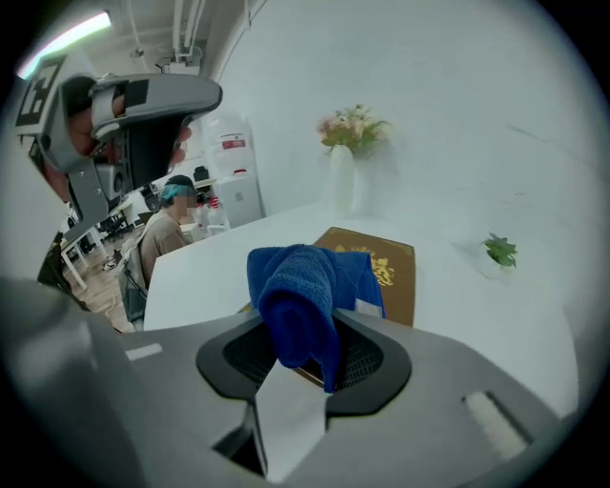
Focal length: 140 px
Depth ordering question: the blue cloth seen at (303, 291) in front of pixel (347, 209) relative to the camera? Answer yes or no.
Yes
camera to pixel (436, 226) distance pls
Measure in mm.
307 mm
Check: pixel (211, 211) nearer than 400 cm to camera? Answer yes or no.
Yes
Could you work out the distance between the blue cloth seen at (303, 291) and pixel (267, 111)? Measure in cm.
98.3 cm
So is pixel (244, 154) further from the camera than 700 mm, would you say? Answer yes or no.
Yes
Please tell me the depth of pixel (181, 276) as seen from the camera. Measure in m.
0.227 m
